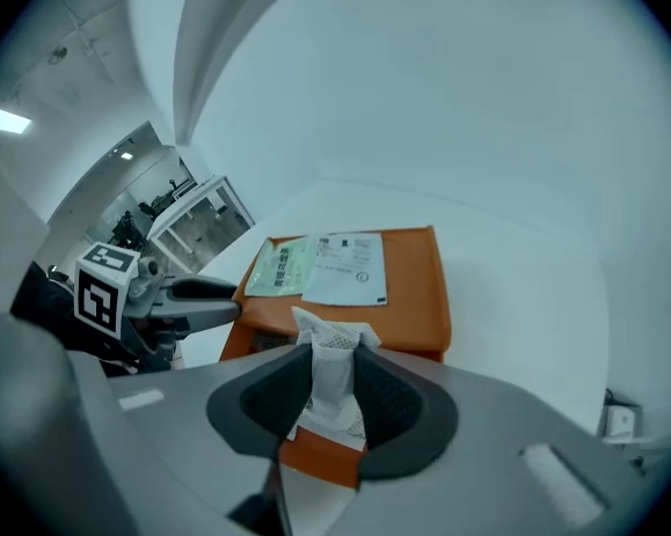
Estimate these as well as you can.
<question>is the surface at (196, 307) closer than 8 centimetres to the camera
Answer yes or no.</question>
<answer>No.</answer>
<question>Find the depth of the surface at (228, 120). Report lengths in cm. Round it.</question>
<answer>72</answer>
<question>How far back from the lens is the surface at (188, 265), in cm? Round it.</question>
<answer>223</answer>
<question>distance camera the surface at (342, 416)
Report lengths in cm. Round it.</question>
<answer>10</answer>
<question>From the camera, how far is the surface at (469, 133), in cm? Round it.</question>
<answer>21</answer>
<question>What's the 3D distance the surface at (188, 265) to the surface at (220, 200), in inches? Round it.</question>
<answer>54</answer>
